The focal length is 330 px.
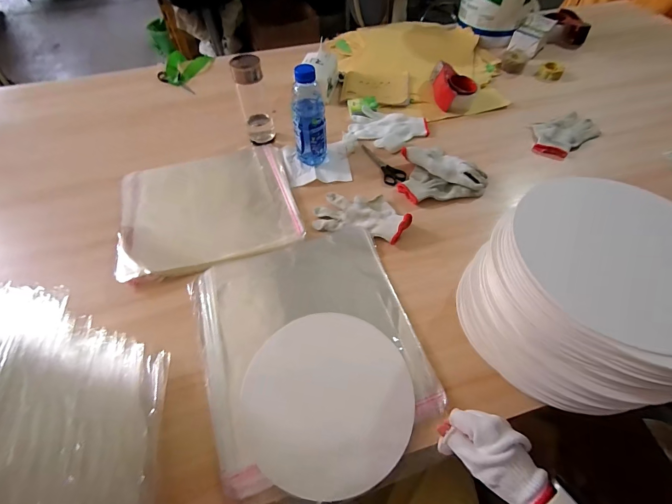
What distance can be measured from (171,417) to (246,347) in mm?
132

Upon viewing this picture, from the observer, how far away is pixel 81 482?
1.046ft

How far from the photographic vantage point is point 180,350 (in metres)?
0.511

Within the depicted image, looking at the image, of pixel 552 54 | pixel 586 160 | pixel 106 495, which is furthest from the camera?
pixel 552 54

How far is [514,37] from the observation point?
1.030 metres

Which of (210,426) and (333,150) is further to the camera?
(333,150)

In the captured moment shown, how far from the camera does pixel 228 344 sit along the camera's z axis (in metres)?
0.505

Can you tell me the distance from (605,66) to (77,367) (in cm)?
147.0

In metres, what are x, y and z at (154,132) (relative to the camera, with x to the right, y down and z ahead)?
(-0.455, -0.301, 0.815)

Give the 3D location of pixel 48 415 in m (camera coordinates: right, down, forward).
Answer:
(-0.273, 0.155, 0.308)

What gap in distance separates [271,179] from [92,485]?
0.569 metres

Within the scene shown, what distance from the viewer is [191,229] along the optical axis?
0.636 m

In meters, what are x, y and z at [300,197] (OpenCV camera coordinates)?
(-0.076, -0.115, 0.691)

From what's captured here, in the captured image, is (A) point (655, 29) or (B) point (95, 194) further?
(A) point (655, 29)

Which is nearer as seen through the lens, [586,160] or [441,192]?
[441,192]

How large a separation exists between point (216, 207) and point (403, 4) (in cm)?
108.6

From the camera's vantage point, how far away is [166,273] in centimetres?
57.9

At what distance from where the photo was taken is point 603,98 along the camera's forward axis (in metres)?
0.912

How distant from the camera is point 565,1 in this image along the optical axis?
77.53 inches

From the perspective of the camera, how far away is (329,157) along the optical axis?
0.766 m

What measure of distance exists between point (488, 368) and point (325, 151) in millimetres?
541

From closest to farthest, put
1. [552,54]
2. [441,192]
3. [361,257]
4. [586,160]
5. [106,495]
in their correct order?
[106,495], [361,257], [441,192], [586,160], [552,54]

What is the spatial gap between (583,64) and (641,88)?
0.171 m
